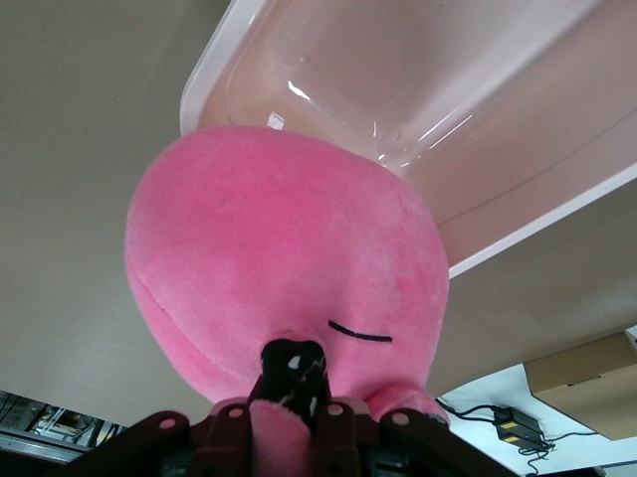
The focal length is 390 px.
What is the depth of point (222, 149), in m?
0.19
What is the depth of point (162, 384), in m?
0.84
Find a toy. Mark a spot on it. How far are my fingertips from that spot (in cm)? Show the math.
Where the fingertips would meet: pixel (295, 380), depth ≈ 16.4 cm
Toy: pixel (269, 236), depth ≈ 17.1 cm
Forward = object depth − fingertip depth = 17.1 − 16.4 = 0.7 cm
Right of the fingertips ≈ -1.2 cm
Down from the fingertips ≈ -6.2 cm
Total distance = √(forward² + right² + down²) = √(0.7² + (-1.2)² + (-6.2)²) = 6.4 cm
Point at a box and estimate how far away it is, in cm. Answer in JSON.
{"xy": [587, 382], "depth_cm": 58.6}
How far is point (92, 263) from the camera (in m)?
0.55
